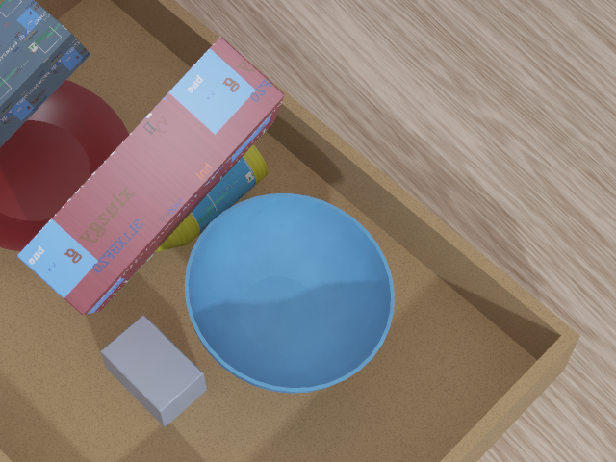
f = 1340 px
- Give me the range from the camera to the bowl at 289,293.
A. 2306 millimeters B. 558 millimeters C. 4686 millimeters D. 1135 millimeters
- D.
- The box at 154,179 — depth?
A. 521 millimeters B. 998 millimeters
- B.
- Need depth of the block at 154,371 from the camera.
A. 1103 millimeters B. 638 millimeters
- A.
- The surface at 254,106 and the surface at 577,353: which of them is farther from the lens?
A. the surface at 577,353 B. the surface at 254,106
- A.
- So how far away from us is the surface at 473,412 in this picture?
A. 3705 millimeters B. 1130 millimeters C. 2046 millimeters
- B.
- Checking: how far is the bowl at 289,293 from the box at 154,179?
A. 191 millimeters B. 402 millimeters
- A.
